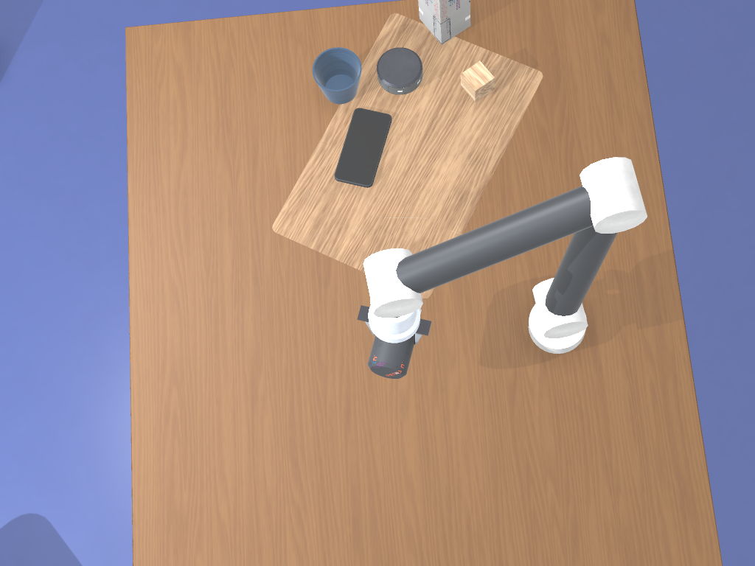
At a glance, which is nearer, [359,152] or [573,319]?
[573,319]

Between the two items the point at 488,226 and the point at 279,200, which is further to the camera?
the point at 279,200

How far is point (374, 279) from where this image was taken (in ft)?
7.108

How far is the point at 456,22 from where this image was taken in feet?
8.846

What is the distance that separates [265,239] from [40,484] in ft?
3.191

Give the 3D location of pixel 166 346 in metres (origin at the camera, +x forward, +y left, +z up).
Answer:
(2.564, 0.371, -0.111)

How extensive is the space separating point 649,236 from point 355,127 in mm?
570

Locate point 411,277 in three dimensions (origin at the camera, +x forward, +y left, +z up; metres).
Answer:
(2.144, -0.049, 0.008)

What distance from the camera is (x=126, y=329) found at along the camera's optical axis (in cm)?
334.4

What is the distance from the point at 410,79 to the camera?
2676 mm

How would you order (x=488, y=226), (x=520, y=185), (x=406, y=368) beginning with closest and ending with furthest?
(x=488, y=226) → (x=406, y=368) → (x=520, y=185)

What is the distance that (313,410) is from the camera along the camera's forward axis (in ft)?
8.221

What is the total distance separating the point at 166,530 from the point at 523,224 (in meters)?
0.849

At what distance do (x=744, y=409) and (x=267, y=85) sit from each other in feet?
4.211

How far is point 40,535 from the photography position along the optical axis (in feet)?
10.466

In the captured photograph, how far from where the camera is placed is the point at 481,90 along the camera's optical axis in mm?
2662

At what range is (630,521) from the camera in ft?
7.889
